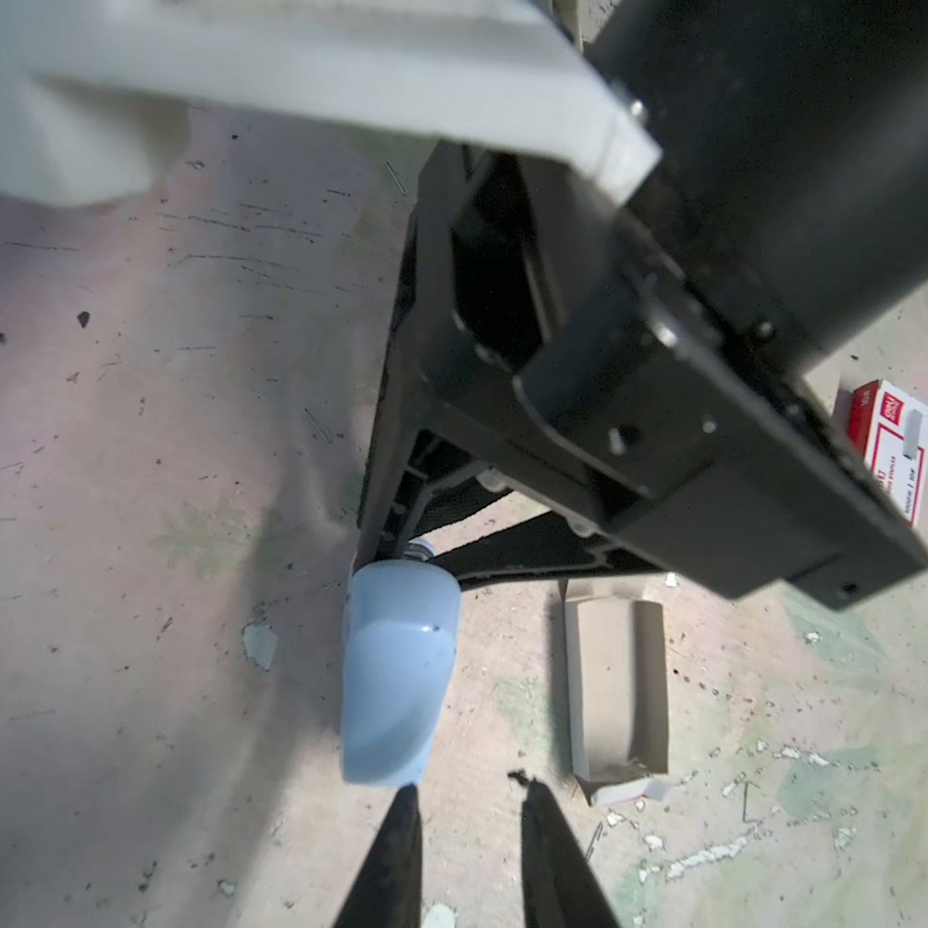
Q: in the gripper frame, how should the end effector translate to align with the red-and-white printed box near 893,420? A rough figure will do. right by 170 mm / up by 24 mm
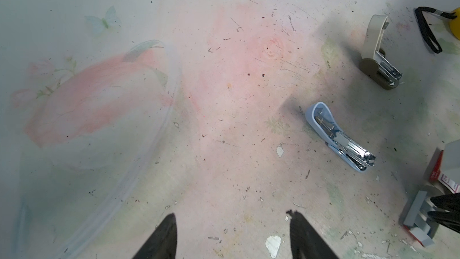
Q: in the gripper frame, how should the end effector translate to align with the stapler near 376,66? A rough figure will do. right by 211 mm / up by 15 mm
